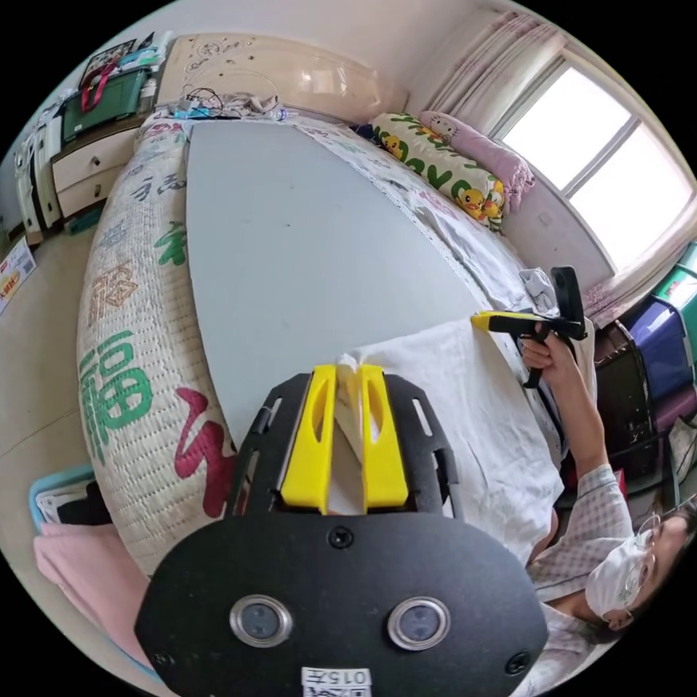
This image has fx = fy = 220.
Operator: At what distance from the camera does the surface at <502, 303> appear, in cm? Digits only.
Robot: 52.6
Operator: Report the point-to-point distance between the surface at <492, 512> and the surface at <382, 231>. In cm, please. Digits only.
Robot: 50.9
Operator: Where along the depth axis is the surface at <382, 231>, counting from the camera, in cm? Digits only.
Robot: 42.4
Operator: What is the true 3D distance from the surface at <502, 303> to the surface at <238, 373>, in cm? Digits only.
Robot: 64.3
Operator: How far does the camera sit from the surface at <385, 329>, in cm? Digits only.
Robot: 28.2
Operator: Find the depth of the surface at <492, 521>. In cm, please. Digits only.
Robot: 18.8
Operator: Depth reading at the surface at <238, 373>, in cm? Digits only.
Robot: 18.3
